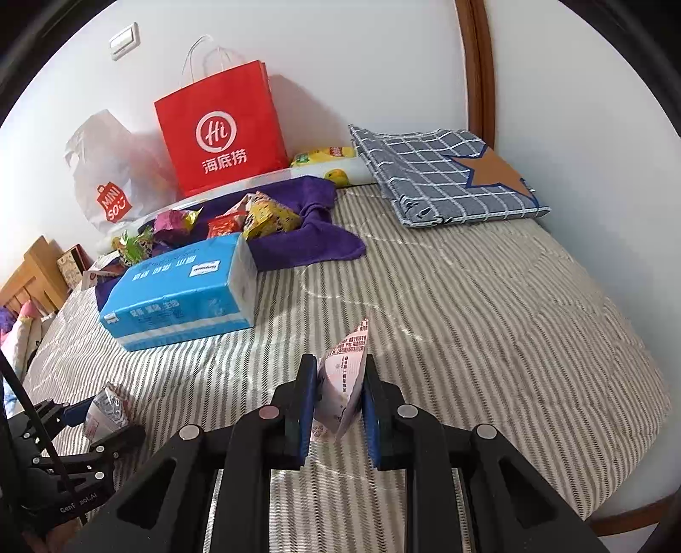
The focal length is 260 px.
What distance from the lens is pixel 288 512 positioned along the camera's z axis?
110mm

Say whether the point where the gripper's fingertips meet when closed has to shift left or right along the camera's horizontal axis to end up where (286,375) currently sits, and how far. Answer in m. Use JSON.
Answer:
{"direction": "left", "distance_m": 0.036}

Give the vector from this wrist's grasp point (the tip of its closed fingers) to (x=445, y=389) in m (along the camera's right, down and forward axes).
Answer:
(0.072, 0.026, 0.026)

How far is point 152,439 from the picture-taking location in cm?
14.3

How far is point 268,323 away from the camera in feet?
0.73

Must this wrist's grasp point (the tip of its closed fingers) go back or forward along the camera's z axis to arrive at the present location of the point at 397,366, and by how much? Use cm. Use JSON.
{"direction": "forward", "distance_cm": 4.4}

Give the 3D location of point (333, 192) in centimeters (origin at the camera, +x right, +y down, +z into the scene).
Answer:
(-0.4, -16.1, 38.8)

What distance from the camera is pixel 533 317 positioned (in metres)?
0.18

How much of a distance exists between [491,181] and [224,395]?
453 millimetres

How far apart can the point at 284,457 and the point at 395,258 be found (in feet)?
0.77

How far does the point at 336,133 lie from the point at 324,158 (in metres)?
0.10

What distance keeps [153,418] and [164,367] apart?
5.2cm

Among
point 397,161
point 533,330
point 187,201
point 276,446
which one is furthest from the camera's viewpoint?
point 187,201

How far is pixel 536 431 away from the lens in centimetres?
11.6

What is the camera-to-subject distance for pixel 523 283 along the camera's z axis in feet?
0.70

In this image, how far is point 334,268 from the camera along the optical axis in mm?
268

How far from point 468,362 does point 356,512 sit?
12.5 centimetres

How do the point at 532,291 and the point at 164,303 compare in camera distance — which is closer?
the point at 164,303

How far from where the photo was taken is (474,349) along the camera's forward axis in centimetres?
17.3

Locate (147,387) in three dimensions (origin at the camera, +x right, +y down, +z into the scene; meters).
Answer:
(-0.170, 0.083, 0.180)

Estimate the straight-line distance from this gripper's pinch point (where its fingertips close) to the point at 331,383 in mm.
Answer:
30

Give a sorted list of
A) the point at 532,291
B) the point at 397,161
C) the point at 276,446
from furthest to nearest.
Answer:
the point at 397,161 > the point at 532,291 > the point at 276,446

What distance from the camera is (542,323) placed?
17.5cm

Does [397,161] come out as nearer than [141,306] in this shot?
No

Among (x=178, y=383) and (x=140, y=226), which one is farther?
(x=140, y=226)

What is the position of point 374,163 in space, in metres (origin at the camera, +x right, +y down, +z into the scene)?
(0.058, -0.196, 0.350)

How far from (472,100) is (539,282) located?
514 millimetres
